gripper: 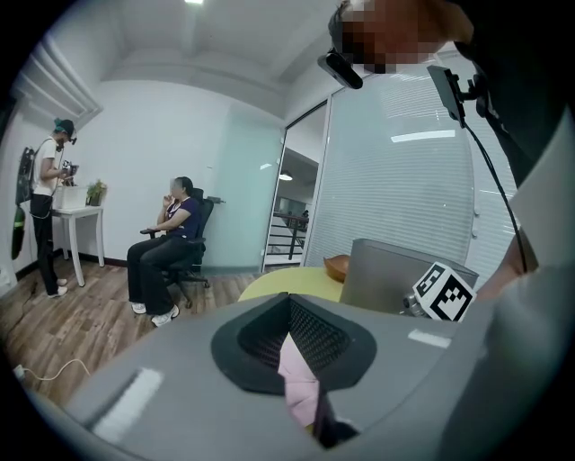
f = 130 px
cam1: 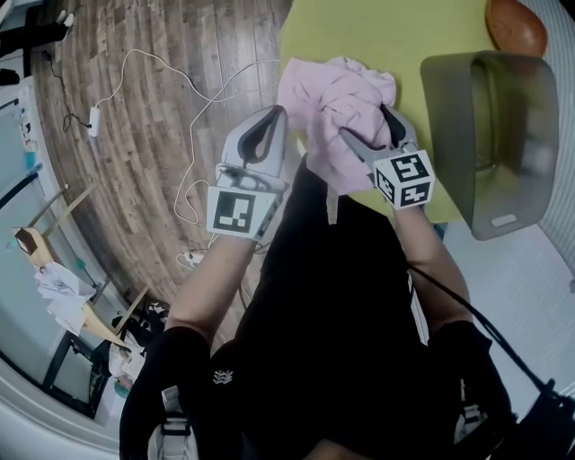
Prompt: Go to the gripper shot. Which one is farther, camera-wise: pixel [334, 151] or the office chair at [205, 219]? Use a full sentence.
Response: Of pixel [334, 151] and the office chair at [205, 219], the more distant from the viewpoint is the office chair at [205, 219].

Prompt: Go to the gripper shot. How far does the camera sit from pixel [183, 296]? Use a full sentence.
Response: The camera depth at pixel [183, 296] is 1.17 metres.

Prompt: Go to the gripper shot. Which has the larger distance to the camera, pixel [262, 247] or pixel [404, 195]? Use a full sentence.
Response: Checking pixel [262, 247] against pixel [404, 195], the farther from the camera turns out to be pixel [262, 247].

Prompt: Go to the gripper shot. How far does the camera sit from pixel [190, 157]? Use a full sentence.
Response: From the lens, pixel [190, 157] is about 1.37 metres away.

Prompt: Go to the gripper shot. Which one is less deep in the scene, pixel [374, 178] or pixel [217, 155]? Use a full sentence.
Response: Measured from the camera, the closer of pixel [374, 178] and pixel [217, 155] is pixel [374, 178].

